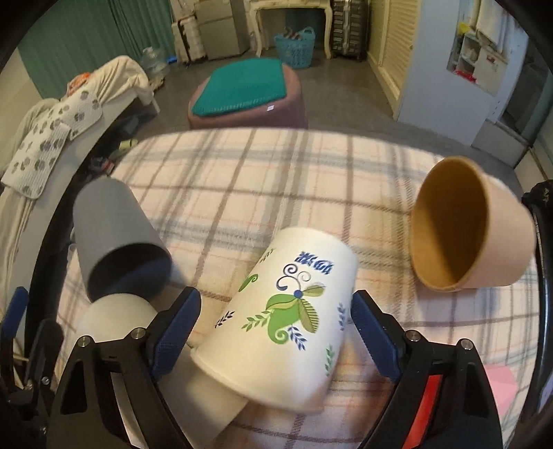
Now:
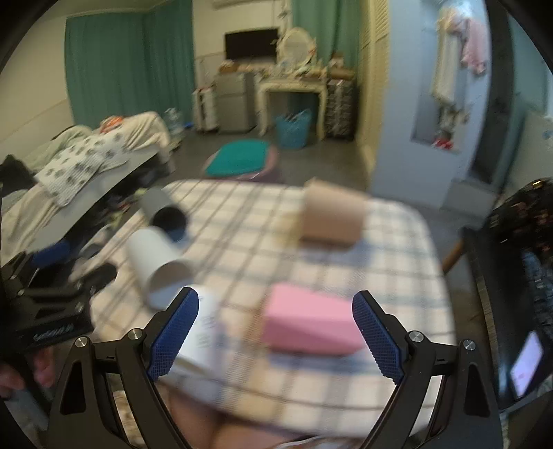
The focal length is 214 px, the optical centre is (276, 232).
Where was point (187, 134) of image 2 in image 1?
[171, 69]
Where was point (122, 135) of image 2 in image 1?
[89, 91]
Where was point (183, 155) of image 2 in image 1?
[168, 92]
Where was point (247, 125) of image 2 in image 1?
[240, 49]
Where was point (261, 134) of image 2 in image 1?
[258, 55]
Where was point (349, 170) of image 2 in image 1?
[367, 92]
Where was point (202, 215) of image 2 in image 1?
[196, 220]
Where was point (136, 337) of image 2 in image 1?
on the gripper
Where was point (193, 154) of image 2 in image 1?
[180, 88]
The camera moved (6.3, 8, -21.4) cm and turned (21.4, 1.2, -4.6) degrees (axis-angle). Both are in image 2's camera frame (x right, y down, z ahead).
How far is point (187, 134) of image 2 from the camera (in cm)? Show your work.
In image 1: (171, 69)
Lens distortion: too large to triangulate
Depth ≈ 272.7 cm
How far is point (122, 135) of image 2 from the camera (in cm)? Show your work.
In image 1: (89, 91)
Lens distortion: too large to triangulate
Depth ≈ 106.6 cm
